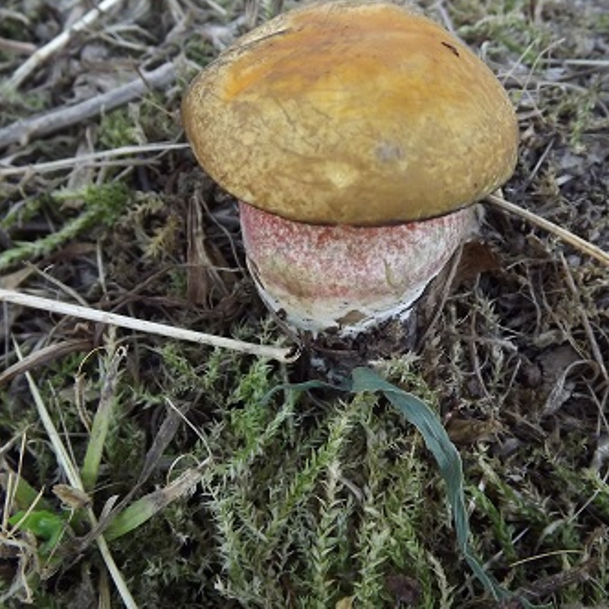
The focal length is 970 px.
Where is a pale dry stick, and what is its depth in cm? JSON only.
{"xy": [595, 254], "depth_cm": 23.1}
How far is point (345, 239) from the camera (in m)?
0.201
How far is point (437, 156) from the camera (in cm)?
18.1
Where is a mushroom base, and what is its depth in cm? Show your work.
Pixel: (347, 266)
Edge pixels: (254, 274), (452, 255)
Span in the image = sqrt((452 - 254)^2 + (274 - 255)^2) = 199 px
Actual span ≈ 4.3 cm
Distance from the camera = focal length * actual span / span in the image = 970 * 4.3 / 199 = 21.0 cm
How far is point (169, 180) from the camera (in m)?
0.253
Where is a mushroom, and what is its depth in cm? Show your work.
Pixel: (351, 155)
Edge pixels: (347, 334), (354, 0)
Span in the image = sqrt((354 - 347)^2 + (334 - 0)^2) = 334 px
Actual span ≈ 6.4 cm
Distance from the camera = focal length * actual span / span in the image = 970 * 6.4 / 334 = 18.6 cm
